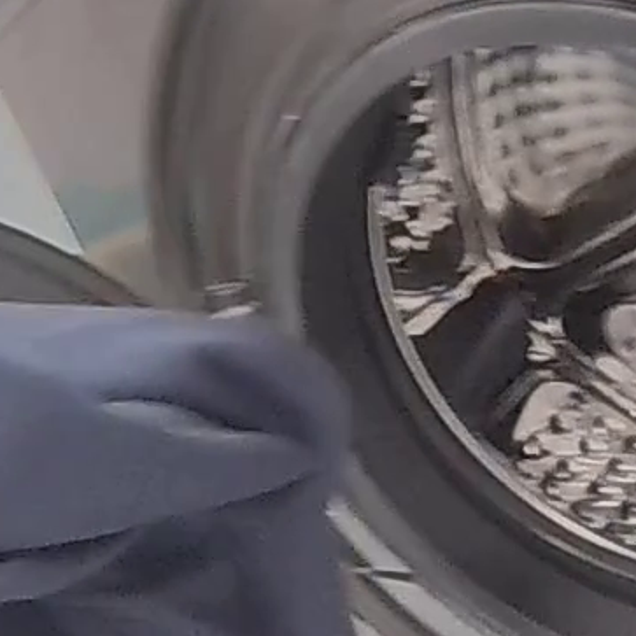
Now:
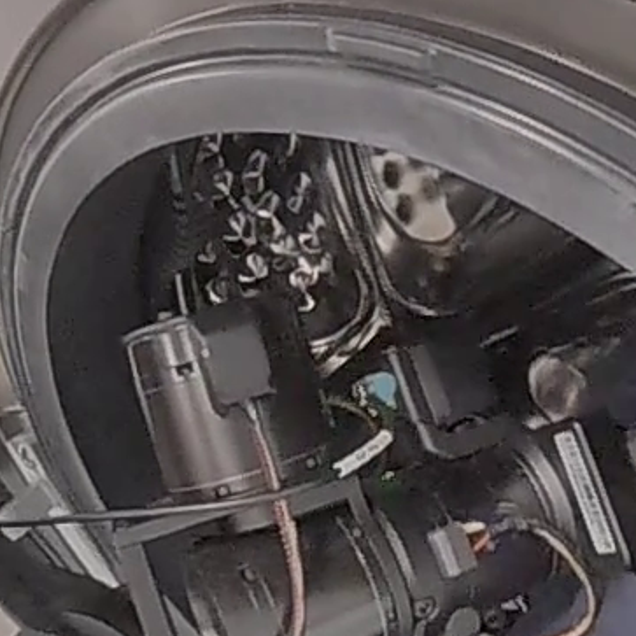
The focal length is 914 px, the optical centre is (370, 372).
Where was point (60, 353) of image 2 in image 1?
[307, 216]
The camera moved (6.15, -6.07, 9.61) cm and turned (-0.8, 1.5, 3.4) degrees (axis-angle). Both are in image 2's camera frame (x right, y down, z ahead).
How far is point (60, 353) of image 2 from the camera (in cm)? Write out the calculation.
In image 1: (307, 216)
Lens distortion: too large to triangulate
Estimated depth ≈ 29.2 cm
